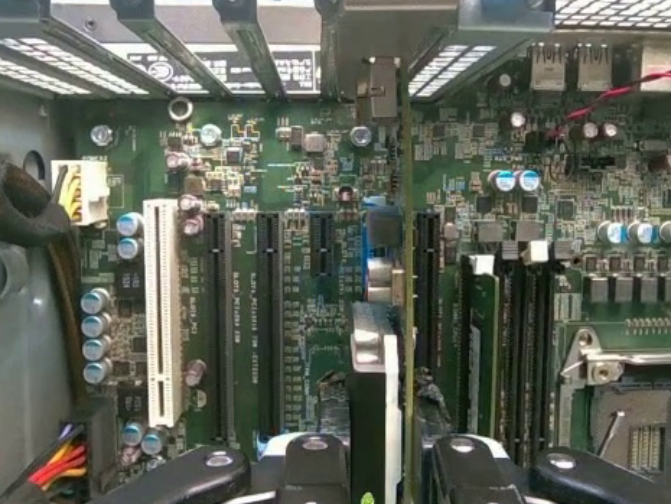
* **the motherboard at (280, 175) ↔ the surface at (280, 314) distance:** 5 centimetres
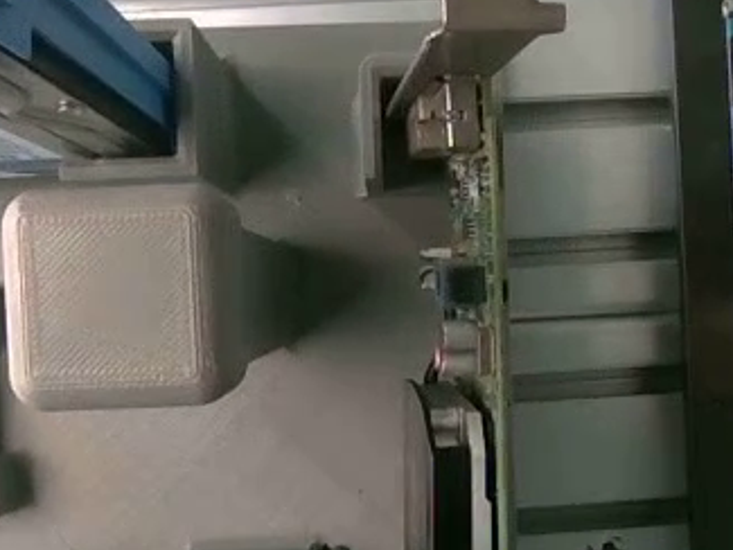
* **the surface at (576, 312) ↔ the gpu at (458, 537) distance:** 10 centimetres
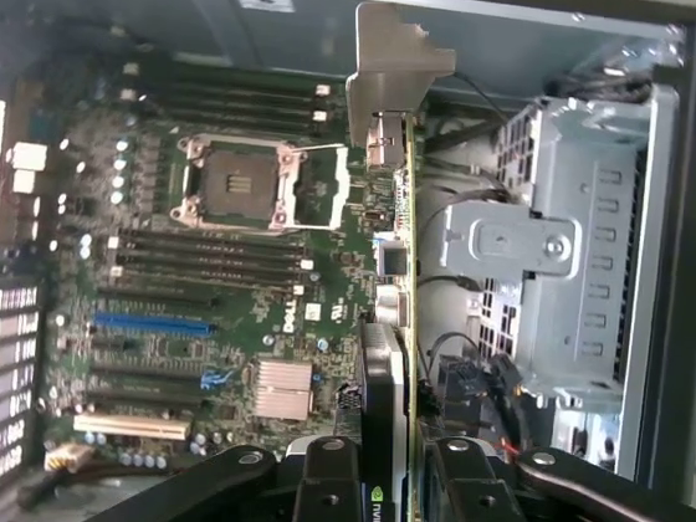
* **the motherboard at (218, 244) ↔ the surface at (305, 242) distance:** 7 centimetres
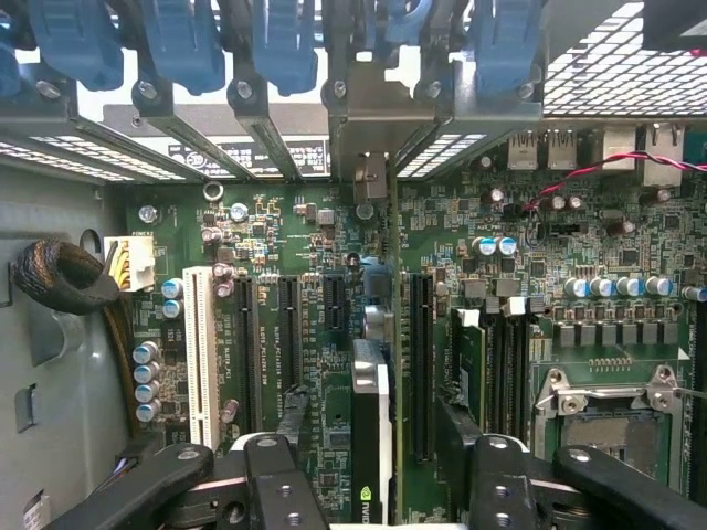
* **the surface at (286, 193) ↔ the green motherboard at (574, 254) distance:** 14 centimetres
